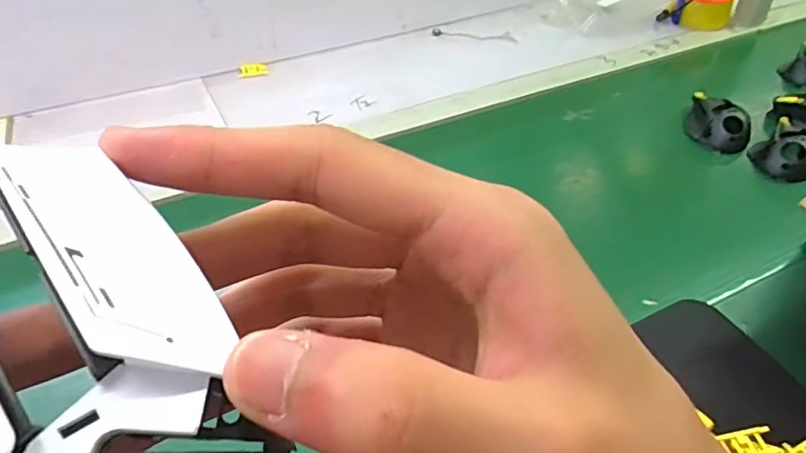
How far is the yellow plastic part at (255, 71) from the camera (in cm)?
85.4
